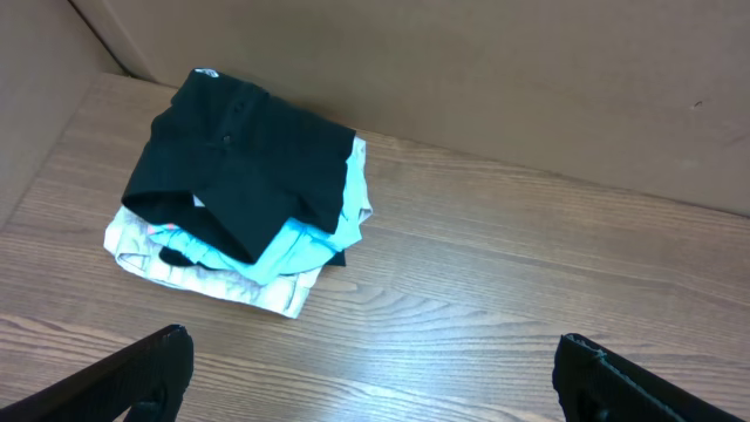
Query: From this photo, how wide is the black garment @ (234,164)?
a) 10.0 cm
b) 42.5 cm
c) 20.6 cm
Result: c
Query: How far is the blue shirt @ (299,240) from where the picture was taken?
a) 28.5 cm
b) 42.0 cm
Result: b
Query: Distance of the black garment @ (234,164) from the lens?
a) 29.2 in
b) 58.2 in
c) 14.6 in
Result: c
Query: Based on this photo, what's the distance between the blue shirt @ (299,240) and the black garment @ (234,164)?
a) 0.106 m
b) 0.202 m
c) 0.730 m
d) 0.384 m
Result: a
